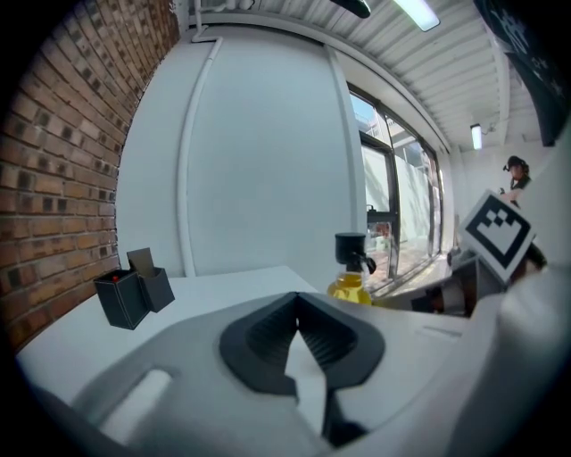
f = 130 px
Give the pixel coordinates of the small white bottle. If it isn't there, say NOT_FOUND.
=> NOT_FOUND
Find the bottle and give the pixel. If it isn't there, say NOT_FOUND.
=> (x=350, y=272)
